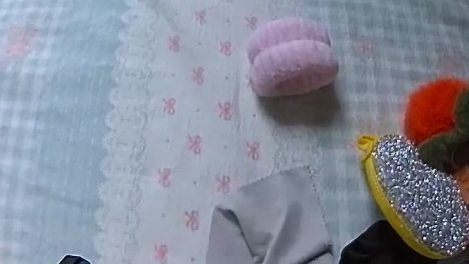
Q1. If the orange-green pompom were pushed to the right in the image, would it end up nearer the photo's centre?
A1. no

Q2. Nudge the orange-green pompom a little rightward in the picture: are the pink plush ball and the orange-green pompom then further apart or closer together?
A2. further apart

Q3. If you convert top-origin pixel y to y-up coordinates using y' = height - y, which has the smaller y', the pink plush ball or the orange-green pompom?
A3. the orange-green pompom

